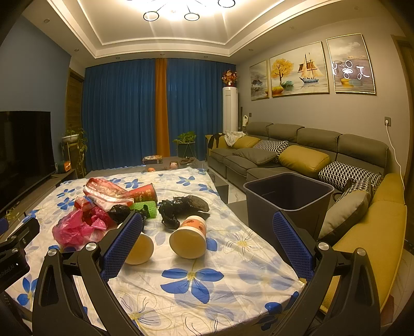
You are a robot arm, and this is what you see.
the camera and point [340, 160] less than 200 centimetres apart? yes
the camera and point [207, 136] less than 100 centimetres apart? no
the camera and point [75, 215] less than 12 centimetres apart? no
